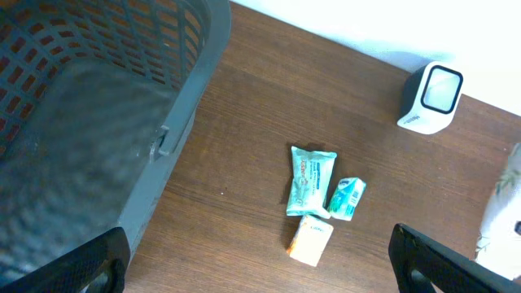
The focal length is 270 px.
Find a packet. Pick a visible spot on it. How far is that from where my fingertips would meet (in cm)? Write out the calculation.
Where the fingertips would meet: at (258, 241), depth ≈ 9.5 cm
Packet: at (313, 163), depth ≈ 49.1 cm
Forward = object depth - fingertip depth = 49.1 - 9.5 = 39.6 cm
Right of the fingertips ≈ 9.9 cm
Down from the fingertips ≈ -0.5 cm
Distance = √(forward² + right² + down²) = √(39.6² + 9.9² + (-0.5)²) = 40.8 cm
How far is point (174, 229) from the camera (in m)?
0.45
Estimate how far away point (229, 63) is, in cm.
53.3
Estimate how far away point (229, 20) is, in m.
0.23
